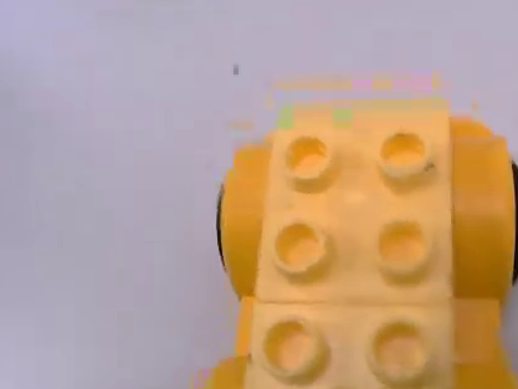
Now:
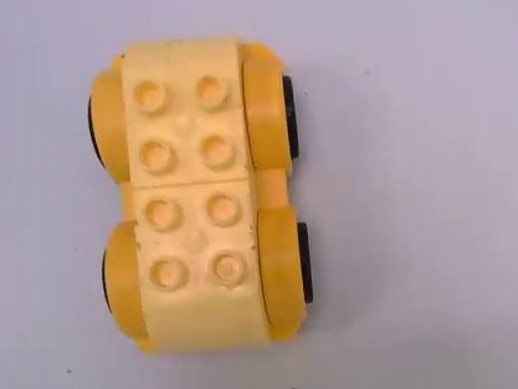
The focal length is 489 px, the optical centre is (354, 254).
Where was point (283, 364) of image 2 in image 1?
out of view
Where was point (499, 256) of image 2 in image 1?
out of view
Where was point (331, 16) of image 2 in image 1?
out of view
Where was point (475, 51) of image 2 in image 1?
out of view
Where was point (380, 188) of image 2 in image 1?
out of view
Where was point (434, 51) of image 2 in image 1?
out of view
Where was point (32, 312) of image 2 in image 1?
out of view
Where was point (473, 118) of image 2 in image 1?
out of view
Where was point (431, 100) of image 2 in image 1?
out of view
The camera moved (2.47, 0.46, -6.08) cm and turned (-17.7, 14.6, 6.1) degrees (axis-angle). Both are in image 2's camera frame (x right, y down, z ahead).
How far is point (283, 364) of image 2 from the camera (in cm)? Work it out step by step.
Same point in image 1: out of view, so can't triangulate
Estimated depth ≈ 17.1 cm
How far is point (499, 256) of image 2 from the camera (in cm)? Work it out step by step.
Same point in image 1: out of view, so can't triangulate
Estimated depth ≈ 18.0 cm
